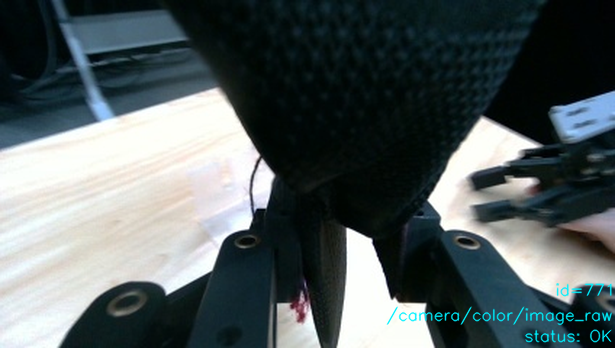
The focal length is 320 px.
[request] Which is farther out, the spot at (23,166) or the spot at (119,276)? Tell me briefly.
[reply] Probably the spot at (23,166).
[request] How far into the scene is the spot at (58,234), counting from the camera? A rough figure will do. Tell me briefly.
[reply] About 30 centimetres.
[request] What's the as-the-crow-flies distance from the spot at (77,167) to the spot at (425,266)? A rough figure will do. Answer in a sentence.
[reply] My estimate is 44 centimetres.
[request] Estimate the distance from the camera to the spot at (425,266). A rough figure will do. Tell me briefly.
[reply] Around 8 centimetres.
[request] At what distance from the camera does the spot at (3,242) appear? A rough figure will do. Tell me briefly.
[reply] Close to 27 centimetres.
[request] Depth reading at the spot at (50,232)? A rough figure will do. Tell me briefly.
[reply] About 30 centimetres from the camera.
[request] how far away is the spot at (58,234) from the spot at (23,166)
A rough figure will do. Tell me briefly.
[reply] Estimated: 11 centimetres.
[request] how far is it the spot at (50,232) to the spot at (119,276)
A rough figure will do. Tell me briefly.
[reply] Looks like 8 centimetres.
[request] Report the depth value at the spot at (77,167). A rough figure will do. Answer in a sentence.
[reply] I'd say 39 centimetres.
